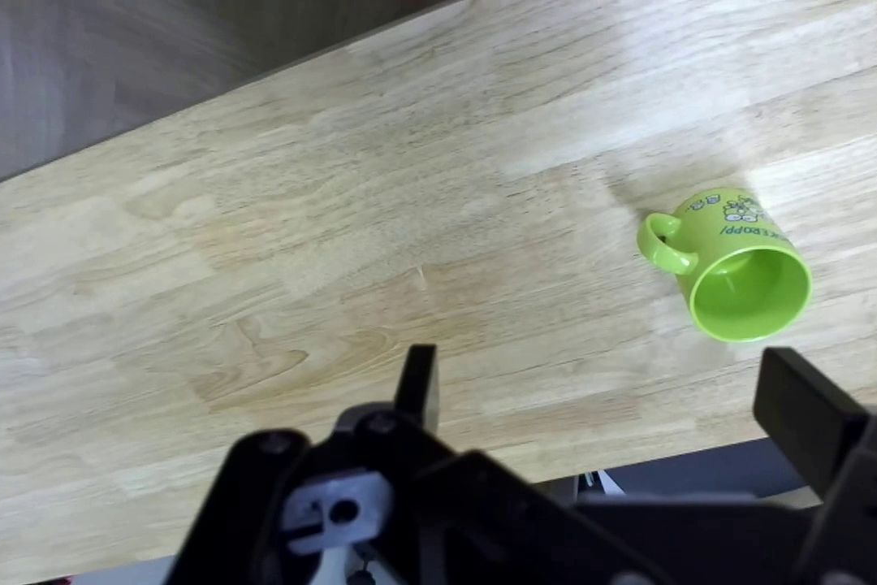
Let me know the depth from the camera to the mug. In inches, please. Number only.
16.7
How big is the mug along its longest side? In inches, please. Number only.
4.9
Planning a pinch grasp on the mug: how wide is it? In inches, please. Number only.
3.1
